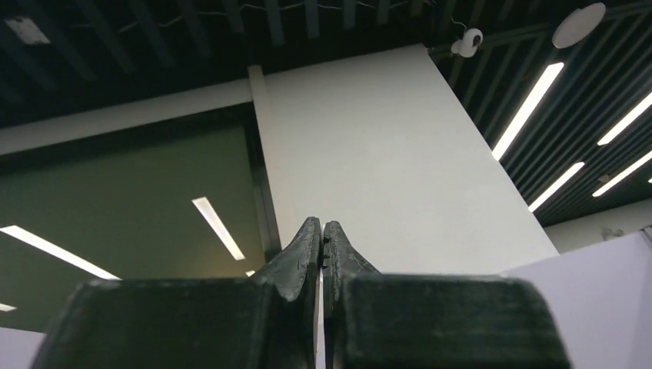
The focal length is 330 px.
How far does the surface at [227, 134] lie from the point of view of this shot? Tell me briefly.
Looks like 1.35 m.

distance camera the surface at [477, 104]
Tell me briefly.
2.12 m.

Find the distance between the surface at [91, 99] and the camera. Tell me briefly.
Its depth is about 1.41 m.

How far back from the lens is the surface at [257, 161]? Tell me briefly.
Estimated at 1.21 m.

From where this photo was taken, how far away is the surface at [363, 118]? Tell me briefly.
Estimated at 1.28 m.

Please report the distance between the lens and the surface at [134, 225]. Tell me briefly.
1.68 m or so.

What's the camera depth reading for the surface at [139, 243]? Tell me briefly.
About 1.80 m.

